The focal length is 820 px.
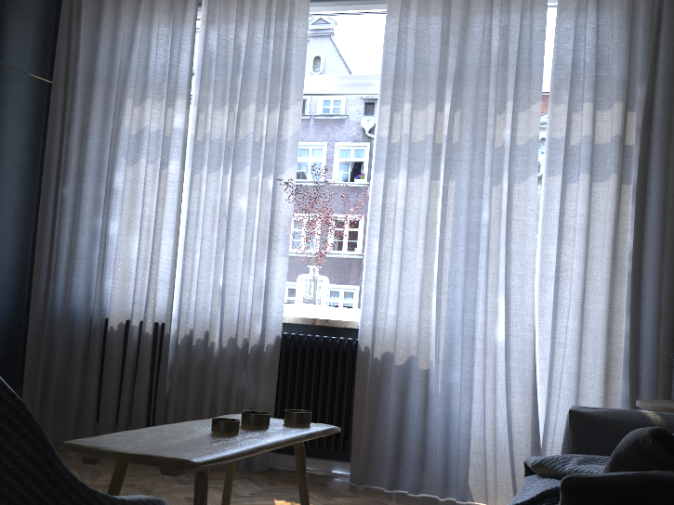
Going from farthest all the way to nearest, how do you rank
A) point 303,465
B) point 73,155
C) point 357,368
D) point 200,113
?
point 73,155
point 200,113
point 357,368
point 303,465

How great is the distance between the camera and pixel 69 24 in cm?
508

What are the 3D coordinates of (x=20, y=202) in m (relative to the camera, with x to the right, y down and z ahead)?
(-1.91, -0.30, 5.15)

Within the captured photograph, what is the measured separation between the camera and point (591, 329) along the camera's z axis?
3.81 metres

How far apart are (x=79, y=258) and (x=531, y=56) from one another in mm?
2798

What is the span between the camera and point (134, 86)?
16.2 feet

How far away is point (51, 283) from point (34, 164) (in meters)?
0.80

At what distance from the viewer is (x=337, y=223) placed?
4778 mm

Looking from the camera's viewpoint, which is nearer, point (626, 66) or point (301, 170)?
point (626, 66)

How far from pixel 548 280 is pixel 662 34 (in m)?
1.29

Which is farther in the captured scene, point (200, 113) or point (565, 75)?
point (200, 113)

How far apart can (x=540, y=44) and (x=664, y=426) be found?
2.19 meters

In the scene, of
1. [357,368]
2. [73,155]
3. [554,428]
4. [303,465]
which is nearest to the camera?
[303,465]

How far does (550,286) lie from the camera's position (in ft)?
12.9

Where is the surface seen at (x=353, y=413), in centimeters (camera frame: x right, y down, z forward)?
(9, 83, 423)

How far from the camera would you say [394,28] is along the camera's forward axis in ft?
14.3

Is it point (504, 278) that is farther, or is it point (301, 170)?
point (301, 170)

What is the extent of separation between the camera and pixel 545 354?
3.91 meters

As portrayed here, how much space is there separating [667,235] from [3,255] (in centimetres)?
373

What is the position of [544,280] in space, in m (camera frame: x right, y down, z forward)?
(1.01, 0.14, 3.94)

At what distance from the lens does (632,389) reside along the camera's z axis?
371 centimetres

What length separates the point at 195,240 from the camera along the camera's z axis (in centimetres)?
463

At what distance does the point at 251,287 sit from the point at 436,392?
1.17 metres
